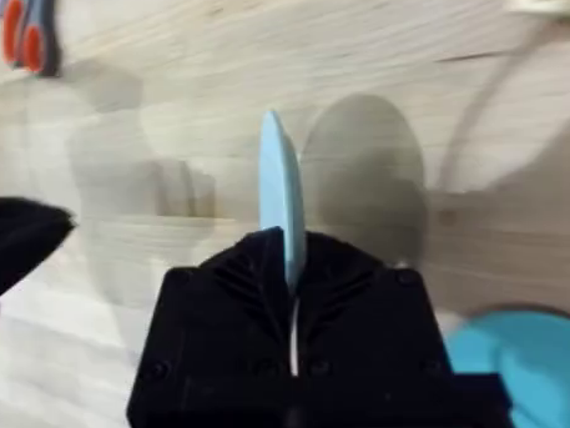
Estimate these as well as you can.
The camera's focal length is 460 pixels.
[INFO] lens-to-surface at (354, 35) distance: 262mm
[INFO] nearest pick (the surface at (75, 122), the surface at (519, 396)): the surface at (519, 396)
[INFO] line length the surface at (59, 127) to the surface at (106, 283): 159mm
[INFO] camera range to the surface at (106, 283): 451mm
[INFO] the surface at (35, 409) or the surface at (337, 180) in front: the surface at (337, 180)
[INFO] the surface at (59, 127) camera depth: 446mm
